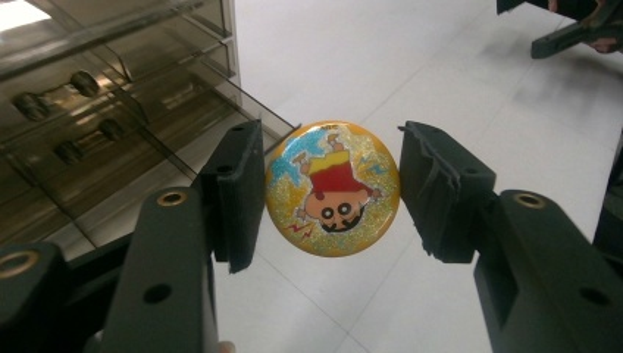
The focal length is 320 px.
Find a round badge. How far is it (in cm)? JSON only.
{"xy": [331, 172], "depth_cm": 9.4}
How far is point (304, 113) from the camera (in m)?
0.288
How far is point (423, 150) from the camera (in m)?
0.091
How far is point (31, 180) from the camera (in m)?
0.173
